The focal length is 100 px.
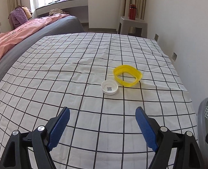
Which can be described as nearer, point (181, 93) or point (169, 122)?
point (169, 122)

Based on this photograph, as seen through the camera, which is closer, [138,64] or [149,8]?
[138,64]

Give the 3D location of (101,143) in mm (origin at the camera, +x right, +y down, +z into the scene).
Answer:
(-4, 104, 154)

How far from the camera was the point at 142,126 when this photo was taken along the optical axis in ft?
0.301

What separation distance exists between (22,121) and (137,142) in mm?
255

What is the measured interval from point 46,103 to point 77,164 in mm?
151

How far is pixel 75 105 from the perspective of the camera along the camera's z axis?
0.204 metres

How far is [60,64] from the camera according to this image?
305mm

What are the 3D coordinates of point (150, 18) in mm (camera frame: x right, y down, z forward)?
(721, -1019, 1143)

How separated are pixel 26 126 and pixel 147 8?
1.958 meters

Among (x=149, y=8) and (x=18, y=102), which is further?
(x=149, y=8)

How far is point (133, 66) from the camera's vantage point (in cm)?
30.1

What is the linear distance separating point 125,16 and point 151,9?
58.1cm

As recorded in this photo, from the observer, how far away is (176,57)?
2.289 ft

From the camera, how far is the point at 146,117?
89mm

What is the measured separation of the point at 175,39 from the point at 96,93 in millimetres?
931

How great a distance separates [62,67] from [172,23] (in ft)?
3.469

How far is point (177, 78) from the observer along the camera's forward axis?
0.277 meters

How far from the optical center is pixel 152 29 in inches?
45.40

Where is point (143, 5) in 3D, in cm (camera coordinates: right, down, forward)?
(70.9, -139.0, 122.0)

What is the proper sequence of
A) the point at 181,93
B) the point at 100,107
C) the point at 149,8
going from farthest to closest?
the point at 149,8, the point at 181,93, the point at 100,107

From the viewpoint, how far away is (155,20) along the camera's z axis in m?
1.005

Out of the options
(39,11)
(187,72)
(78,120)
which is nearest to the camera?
(78,120)
